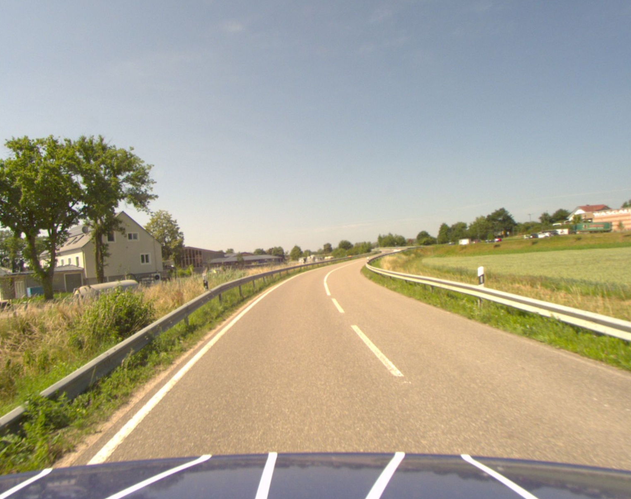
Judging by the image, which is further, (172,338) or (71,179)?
(71,179)

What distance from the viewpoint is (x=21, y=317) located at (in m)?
9.41

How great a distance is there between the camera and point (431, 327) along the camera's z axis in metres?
9.16

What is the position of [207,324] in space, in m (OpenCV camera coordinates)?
(-3.07, 2.11, 10.20)

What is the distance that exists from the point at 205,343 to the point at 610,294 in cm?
1723

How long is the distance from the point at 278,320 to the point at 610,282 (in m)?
15.8

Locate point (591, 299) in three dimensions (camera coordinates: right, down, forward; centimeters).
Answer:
(1149, 217, 1728)

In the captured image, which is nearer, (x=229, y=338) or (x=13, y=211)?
(x=229, y=338)

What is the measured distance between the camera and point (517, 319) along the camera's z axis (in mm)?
8985

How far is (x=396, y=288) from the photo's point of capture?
1859 cm

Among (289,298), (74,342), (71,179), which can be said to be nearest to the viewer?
(74,342)

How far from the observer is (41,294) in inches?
1500

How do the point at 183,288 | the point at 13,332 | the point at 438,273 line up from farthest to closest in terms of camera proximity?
the point at 438,273 → the point at 183,288 → the point at 13,332

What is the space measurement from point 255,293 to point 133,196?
27244mm

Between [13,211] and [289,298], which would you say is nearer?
[289,298]

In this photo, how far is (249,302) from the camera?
14.8 metres

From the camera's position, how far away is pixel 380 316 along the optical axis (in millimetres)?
10961

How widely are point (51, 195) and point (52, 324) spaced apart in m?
26.6

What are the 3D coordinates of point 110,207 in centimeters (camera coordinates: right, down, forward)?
(-1837, -372, 3175)

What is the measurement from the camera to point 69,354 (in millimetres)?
7262

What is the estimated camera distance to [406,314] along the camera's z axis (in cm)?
1147

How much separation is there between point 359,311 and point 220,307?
15.8 feet

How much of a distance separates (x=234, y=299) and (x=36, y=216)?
82.7ft
